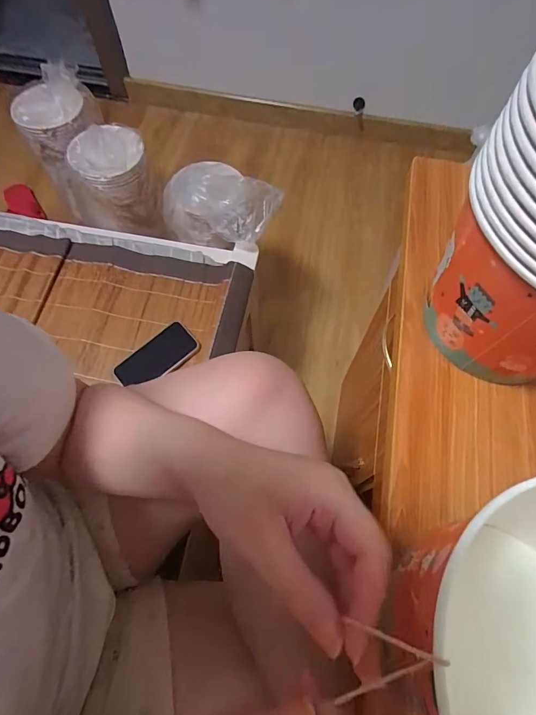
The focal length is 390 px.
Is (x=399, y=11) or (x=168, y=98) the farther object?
(x=168, y=98)

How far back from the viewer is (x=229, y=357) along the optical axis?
1.486ft

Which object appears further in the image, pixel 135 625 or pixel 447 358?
pixel 135 625

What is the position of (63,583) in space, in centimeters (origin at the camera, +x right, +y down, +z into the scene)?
(-17.8, 19.7, 35.1)

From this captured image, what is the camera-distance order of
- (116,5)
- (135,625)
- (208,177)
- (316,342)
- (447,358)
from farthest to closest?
(116,5)
(316,342)
(208,177)
(135,625)
(447,358)

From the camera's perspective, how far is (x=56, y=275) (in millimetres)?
794

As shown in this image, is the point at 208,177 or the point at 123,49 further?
the point at 123,49

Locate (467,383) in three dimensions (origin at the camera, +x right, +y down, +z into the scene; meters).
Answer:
(0.174, 0.023, 0.336)

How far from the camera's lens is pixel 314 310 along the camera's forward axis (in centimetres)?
120.3

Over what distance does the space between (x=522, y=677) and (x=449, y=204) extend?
17.14 inches

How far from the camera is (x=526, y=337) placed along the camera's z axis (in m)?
0.256

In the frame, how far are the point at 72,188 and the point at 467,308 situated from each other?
3.907 ft

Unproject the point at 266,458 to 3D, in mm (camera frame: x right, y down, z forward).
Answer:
(0, 57, 222)

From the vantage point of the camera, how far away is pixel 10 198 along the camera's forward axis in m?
1.412

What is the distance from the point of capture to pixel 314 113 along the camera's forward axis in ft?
4.734

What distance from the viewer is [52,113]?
3.346 feet

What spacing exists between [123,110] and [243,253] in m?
1.468

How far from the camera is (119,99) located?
1797 millimetres

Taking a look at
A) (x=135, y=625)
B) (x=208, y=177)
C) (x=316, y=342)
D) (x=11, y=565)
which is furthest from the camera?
(x=316, y=342)

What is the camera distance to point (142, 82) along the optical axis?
1710 mm

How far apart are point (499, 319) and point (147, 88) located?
1938mm

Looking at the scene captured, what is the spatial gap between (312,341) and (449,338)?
880 millimetres

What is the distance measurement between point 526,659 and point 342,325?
42.18 inches
